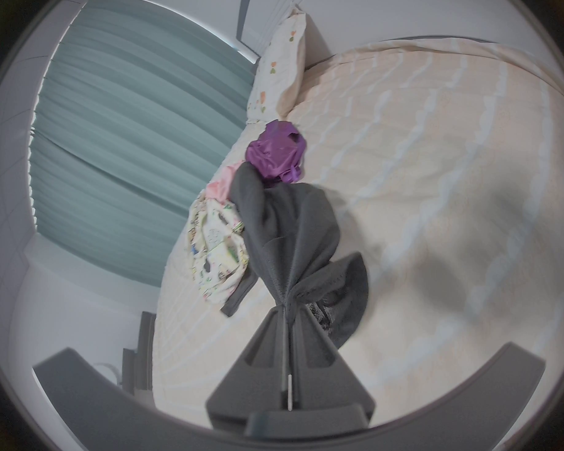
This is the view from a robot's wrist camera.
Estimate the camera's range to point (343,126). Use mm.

238 millimetres

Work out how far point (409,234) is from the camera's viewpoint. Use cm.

11.8 centimetres

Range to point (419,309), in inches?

3.6 inches

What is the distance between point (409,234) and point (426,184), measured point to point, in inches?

2.1 inches

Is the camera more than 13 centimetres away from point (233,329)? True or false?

True

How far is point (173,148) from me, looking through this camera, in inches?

47.3 inches

